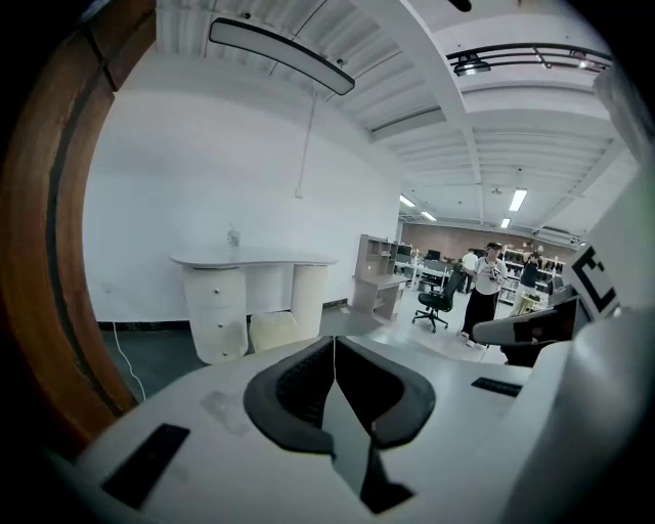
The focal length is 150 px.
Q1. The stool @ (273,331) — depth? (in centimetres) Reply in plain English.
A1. The stool @ (273,331) lies at roughly 72.9cm from the camera.

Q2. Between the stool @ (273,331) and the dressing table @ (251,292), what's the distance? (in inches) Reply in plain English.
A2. A straight line from the stool @ (273,331) to the dressing table @ (251,292) would be 29.1in long.

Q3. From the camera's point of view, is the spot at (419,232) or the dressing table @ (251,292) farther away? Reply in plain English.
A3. Between the dressing table @ (251,292) and the spot at (419,232), the more distant from the lens is the spot at (419,232).

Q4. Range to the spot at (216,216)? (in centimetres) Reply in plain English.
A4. The spot at (216,216) sits 101.7cm from the camera.

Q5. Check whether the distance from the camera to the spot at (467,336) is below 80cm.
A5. No.

